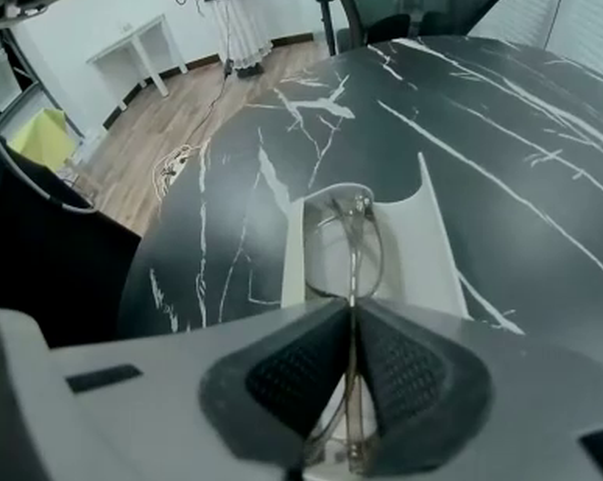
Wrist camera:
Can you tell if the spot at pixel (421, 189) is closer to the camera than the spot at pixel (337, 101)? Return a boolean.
true
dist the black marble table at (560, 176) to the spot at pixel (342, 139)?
20.9 cm
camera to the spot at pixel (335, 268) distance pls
15.9 cm
